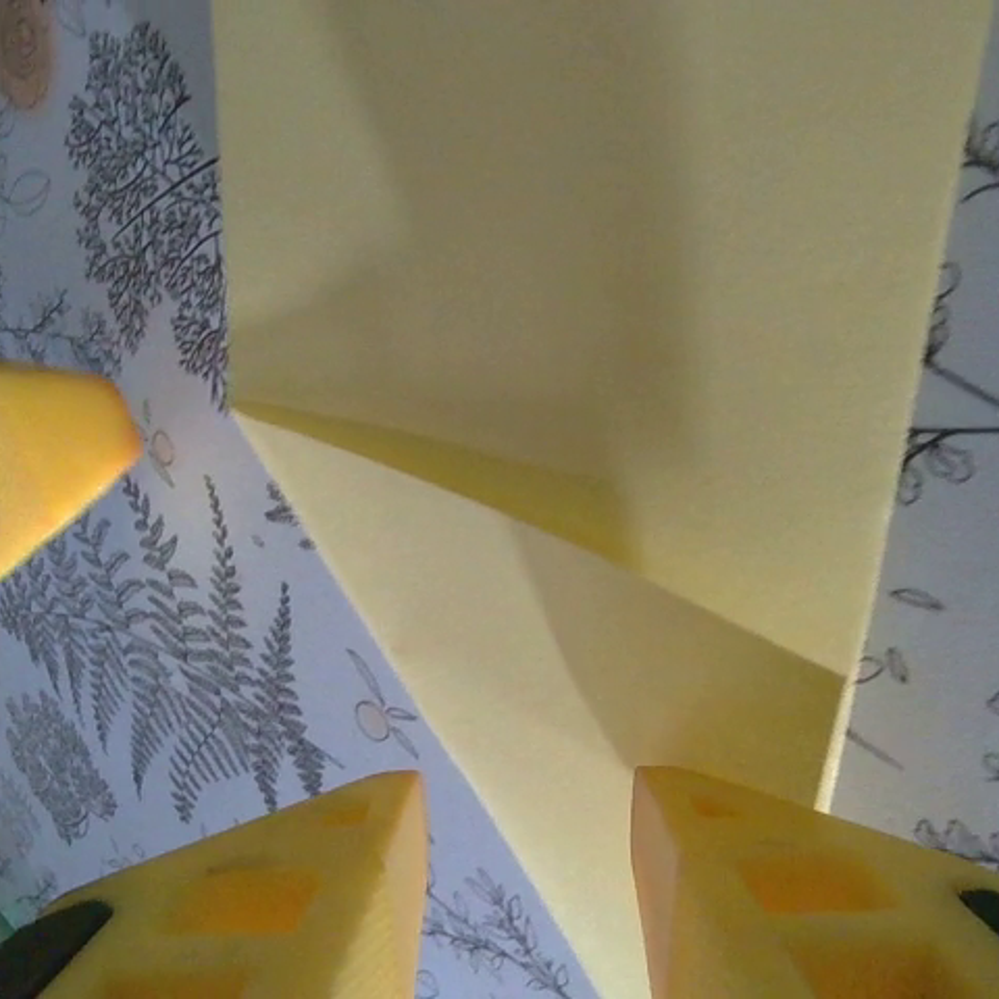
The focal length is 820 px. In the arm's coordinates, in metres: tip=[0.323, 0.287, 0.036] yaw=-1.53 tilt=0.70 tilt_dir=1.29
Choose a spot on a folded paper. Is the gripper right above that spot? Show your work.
Folded paper: pixel (600, 315)
Where the gripper would land: (621, 736)
Offset right in the picture: about -0.003 m
Offset up in the picture: about 0.055 m
Picture right, in the arm's axes = (cos(yaw), sin(yaw)) = (cos(-1.53), sin(-1.53)) = (0.041, -0.999)
Picture up, in the arm's axes = (-sin(yaw), cos(yaw)) = (0.999, 0.041)
Move = offset right * picture right + offset up * picture up = -0.003 * (0.041, -0.999) + 0.055 * (0.999, 0.041) = (0.055, 0.005) m
New position = tip + move = (0.323, 0.287) + (0.055, 0.005) = (0.378, 0.292) m
Length of the move = sqrt(0.055^2 + 0.005^2) = 0.055 m
Lined up (within 0.02 m)? 0.055 >= 0.02, so no
